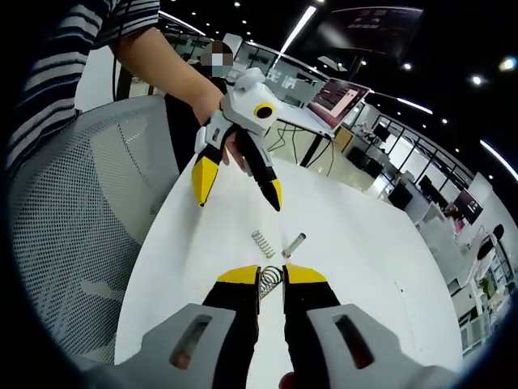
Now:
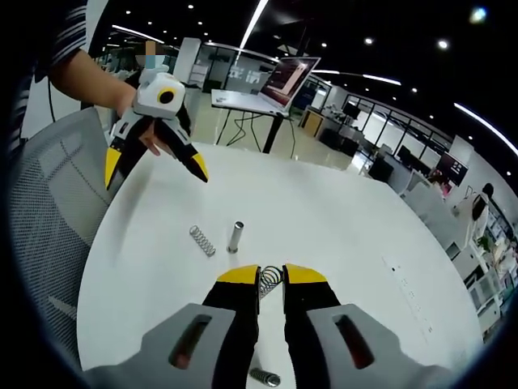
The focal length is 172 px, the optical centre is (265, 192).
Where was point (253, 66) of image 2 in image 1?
[290, 72]
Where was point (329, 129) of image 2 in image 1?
[357, 147]
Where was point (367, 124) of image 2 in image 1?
[394, 148]
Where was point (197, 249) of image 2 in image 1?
[258, 250]
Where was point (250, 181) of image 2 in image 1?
[297, 194]
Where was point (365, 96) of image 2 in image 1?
[396, 119]
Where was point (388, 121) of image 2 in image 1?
[414, 148]
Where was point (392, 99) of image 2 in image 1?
[421, 126]
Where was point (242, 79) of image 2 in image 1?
[278, 83]
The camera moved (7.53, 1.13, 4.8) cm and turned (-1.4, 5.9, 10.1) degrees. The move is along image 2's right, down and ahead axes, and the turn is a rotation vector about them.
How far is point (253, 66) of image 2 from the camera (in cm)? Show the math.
In image 1: (290, 72)
Lens distortion: too large to triangulate
Estimated depth ≈ 429.7 cm
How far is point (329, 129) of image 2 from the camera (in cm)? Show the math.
In image 1: (357, 147)
Lens distortion: too large to triangulate
Estimated depth ≈ 427.2 cm
